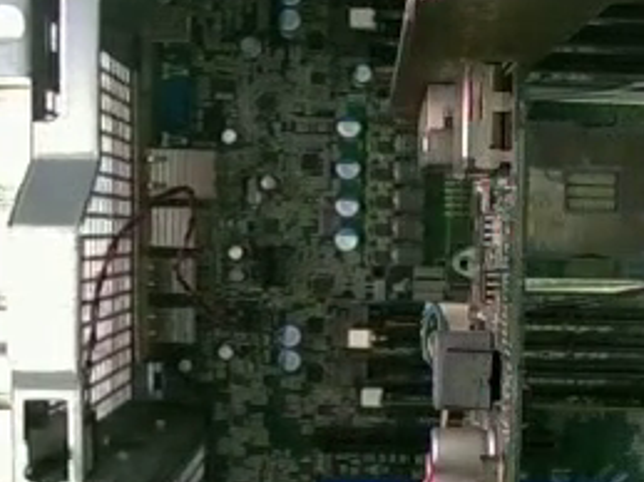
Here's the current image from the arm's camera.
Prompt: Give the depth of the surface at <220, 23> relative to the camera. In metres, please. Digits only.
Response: 0.372

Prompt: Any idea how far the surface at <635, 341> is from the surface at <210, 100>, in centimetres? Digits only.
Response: 18.3

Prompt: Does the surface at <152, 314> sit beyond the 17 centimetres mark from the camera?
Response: yes

